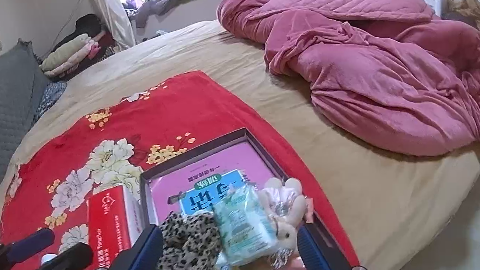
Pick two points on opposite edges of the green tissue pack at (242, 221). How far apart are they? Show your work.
Real size: about 7.9 cm
Edge pixels: (231, 190), (257, 259)
Apparent size = sqrt((257 - 231)^2 + (259 - 190)^2) = 74 px
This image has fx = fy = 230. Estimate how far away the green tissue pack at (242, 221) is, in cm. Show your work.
Distance from the camera = focal length * real size / apparent size = 230 * 7.9 / 74 = 24.6 cm
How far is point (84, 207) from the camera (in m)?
0.409
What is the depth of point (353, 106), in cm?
36.8
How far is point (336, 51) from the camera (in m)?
0.395
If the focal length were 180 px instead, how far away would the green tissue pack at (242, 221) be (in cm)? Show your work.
Distance from the camera = focal length * real size / apparent size = 180 * 7.9 / 74 = 19.2 cm
